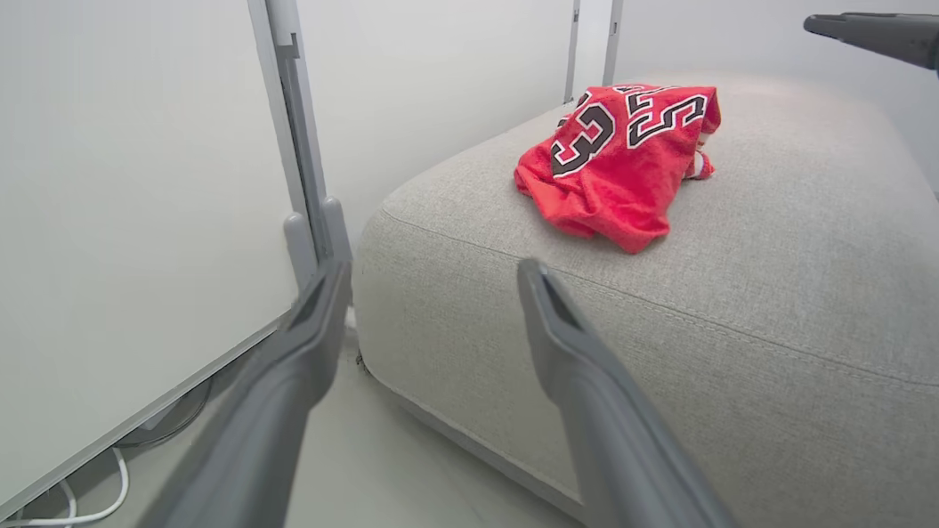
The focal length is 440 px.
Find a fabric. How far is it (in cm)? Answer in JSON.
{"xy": [603, 171], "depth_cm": 37.4}
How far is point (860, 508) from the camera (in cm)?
24.9
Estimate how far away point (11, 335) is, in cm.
43.3
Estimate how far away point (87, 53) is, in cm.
43.1
